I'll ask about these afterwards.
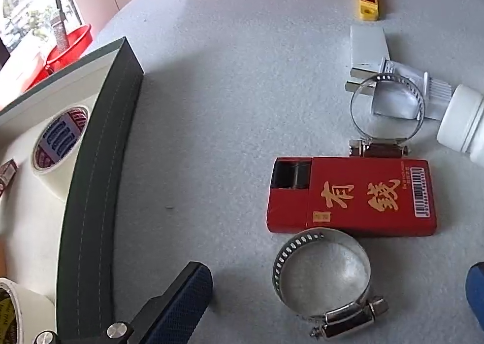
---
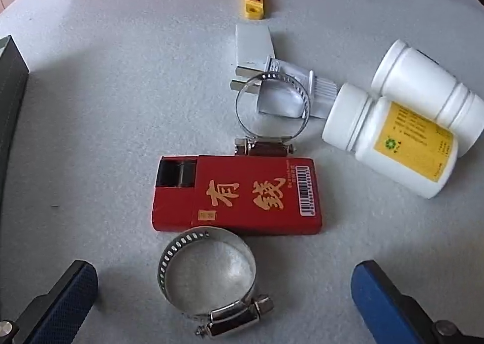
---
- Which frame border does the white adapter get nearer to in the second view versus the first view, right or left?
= left
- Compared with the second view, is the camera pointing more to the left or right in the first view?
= left
